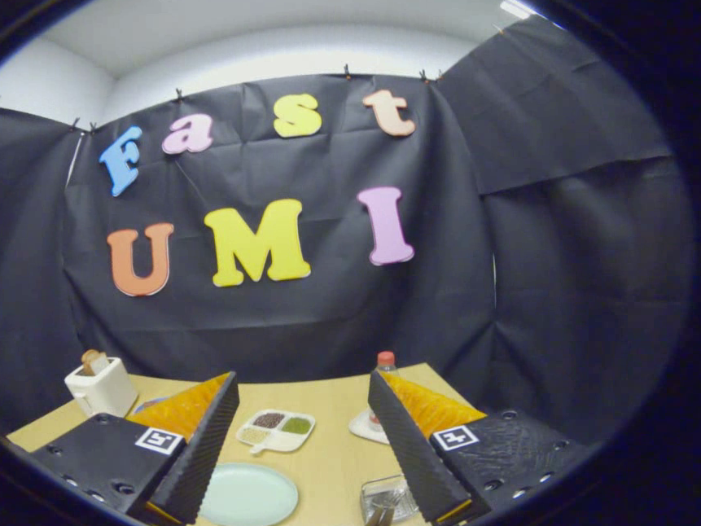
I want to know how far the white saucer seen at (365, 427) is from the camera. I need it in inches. About 18.4 inches
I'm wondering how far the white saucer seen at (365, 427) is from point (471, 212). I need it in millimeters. About 873 millimeters
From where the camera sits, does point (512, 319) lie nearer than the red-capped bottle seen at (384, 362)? No
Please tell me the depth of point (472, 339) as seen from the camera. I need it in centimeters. About 91.6 centimeters
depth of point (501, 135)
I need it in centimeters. About 72.8 centimeters
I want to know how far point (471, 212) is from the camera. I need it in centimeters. About 90.5 centimeters
